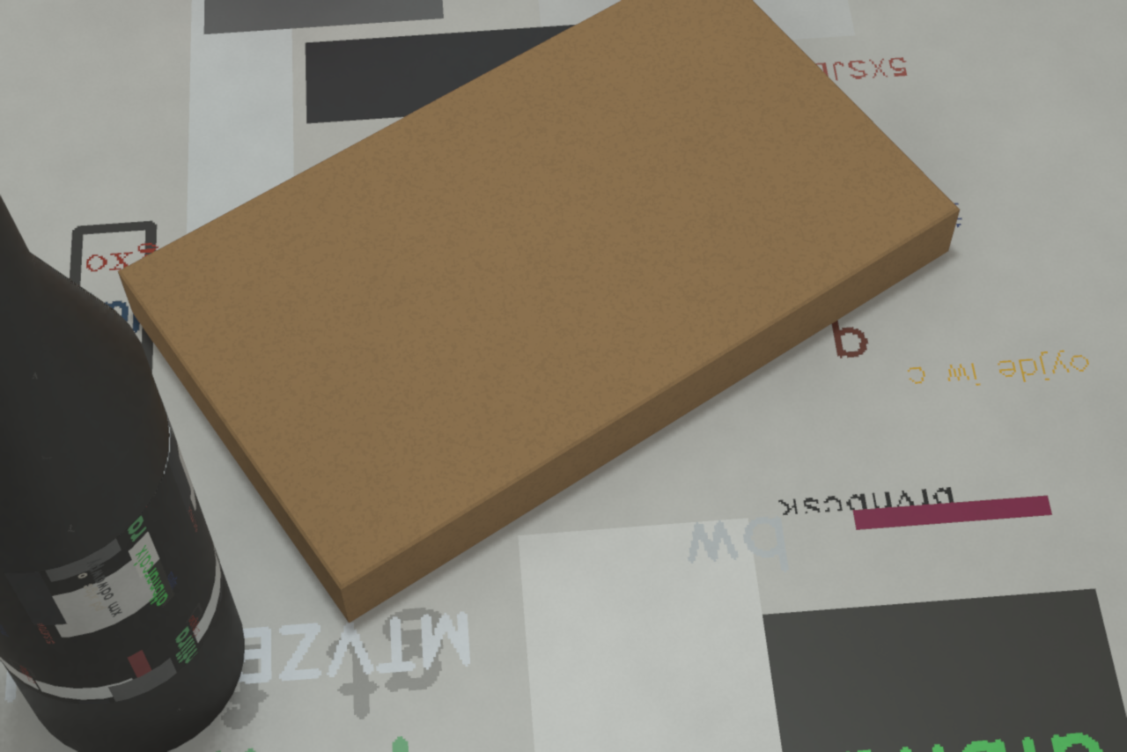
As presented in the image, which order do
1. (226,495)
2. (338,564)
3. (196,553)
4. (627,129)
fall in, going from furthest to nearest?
(627,129), (226,495), (338,564), (196,553)

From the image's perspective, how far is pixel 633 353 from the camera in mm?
558

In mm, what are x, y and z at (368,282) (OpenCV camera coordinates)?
(-57, -27, 571)

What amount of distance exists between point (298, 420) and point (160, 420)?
11.9 centimetres

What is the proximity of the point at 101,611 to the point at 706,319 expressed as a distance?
20.0 centimetres

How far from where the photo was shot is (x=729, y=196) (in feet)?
1.92

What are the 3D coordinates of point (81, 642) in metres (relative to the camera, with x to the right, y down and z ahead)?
(-0.112, 0.062, 0.455)

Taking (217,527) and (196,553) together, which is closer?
(196,553)

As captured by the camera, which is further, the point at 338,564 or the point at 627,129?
the point at 627,129

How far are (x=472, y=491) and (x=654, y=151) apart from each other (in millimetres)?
127

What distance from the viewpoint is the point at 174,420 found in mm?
574

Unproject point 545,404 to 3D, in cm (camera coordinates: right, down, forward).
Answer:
(-0.5, 0.8, 54.9)

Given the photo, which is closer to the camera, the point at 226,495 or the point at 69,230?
the point at 226,495

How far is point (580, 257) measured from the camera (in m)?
0.57

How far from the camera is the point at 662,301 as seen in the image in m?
0.57

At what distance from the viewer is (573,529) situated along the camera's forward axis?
21.84 inches

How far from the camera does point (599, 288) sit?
569 mm

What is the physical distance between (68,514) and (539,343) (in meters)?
0.18

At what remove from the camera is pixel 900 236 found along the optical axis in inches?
22.75

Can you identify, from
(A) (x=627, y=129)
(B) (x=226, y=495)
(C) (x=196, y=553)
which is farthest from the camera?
(A) (x=627, y=129)

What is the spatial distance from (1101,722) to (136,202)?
0.33 meters

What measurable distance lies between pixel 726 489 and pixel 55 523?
21.6 centimetres

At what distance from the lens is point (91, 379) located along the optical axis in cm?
39.8
